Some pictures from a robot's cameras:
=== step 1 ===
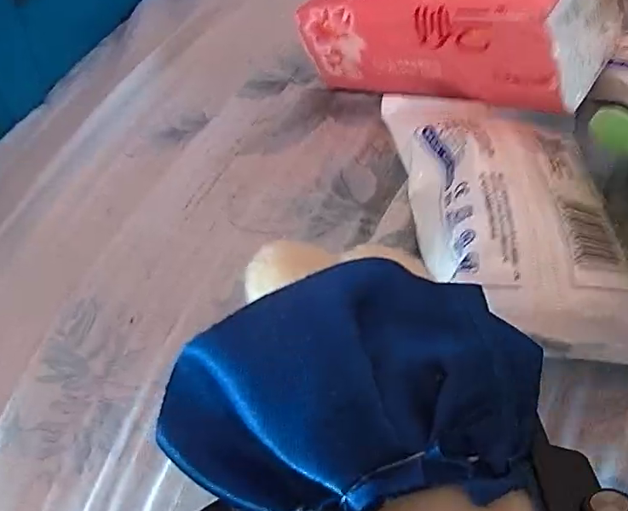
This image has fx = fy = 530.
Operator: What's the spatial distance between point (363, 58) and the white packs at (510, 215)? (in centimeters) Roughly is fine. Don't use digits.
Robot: Ten centimetres
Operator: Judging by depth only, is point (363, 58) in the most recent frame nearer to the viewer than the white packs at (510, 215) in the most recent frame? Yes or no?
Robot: No
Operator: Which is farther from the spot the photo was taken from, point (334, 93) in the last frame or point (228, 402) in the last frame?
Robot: Point (334, 93) in the last frame
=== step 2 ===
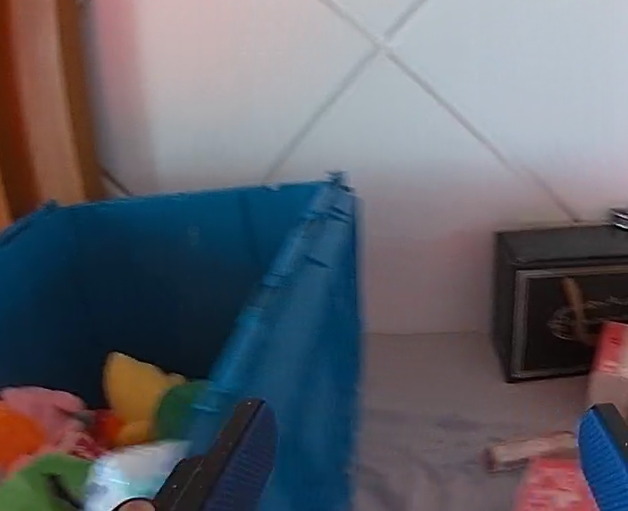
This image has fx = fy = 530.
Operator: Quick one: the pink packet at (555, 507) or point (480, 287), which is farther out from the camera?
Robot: Point (480, 287)
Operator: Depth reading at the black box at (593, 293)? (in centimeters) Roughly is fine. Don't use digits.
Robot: Fifty-seven centimetres
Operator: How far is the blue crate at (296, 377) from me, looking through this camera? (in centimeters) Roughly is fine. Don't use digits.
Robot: Twenty-nine centimetres
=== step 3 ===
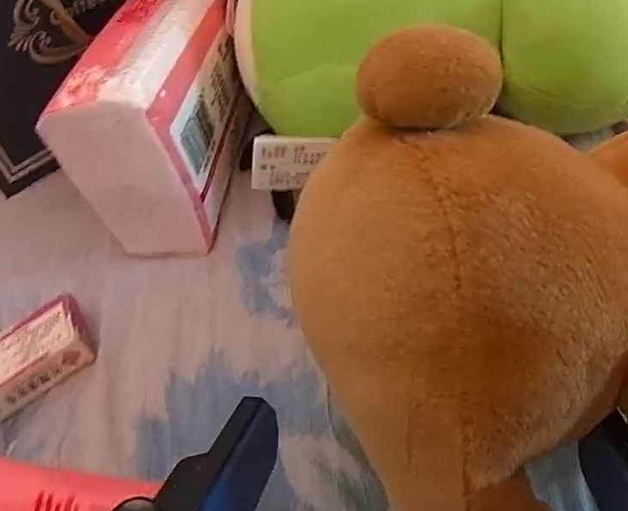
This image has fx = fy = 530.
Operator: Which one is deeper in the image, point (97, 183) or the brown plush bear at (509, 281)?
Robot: Point (97, 183)
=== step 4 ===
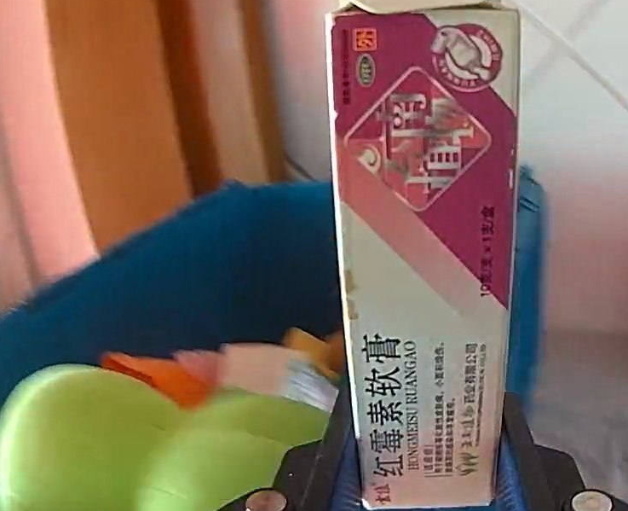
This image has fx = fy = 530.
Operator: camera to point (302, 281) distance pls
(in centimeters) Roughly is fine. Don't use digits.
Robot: Seventy-one centimetres
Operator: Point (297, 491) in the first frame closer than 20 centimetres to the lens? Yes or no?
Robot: Yes
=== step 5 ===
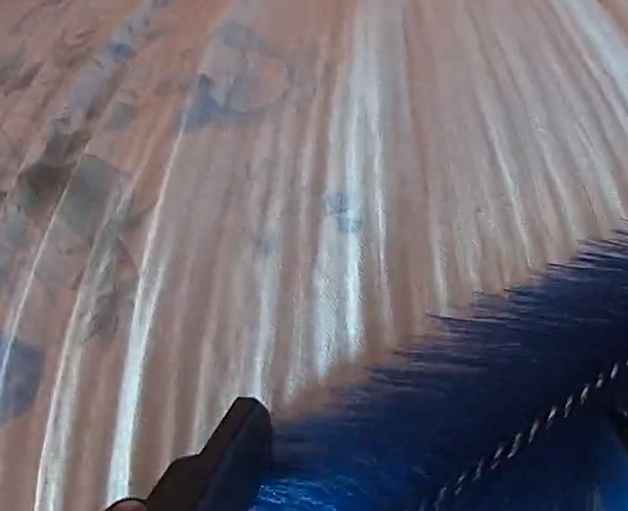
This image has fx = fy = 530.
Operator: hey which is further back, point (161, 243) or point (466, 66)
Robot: Point (466, 66)
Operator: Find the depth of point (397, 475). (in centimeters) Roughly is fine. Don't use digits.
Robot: Twelve centimetres
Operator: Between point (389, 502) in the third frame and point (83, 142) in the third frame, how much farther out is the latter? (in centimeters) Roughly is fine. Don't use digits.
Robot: Three centimetres
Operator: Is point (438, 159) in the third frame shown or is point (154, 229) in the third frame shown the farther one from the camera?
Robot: Point (154, 229) in the third frame shown
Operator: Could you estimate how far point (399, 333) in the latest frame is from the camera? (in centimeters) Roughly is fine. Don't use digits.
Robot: Fifteen centimetres
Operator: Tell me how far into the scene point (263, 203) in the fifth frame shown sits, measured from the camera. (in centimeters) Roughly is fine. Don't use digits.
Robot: Nineteen centimetres
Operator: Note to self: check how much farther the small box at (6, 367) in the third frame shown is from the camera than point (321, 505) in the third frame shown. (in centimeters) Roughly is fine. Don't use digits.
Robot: Four centimetres
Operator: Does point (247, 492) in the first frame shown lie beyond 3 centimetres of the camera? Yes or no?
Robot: Yes
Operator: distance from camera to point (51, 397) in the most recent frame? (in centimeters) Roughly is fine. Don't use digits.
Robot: Sixteen centimetres
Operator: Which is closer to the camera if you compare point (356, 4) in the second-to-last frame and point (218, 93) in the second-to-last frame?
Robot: Point (356, 4) in the second-to-last frame
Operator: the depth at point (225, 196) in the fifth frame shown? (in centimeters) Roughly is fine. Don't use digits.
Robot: Twenty centimetres
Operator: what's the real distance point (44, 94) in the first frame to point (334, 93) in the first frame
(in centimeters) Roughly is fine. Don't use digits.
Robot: Twenty-one centimetres
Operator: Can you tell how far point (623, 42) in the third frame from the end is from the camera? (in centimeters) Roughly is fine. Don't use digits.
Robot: Seventeen centimetres
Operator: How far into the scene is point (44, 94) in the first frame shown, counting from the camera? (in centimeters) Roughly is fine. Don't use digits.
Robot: Thirty-one centimetres
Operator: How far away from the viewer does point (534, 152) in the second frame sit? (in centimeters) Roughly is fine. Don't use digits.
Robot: Sixty-four centimetres
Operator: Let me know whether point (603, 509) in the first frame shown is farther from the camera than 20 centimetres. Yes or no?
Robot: No
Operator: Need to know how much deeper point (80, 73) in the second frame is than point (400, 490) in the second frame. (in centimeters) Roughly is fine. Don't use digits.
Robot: Fourteen centimetres
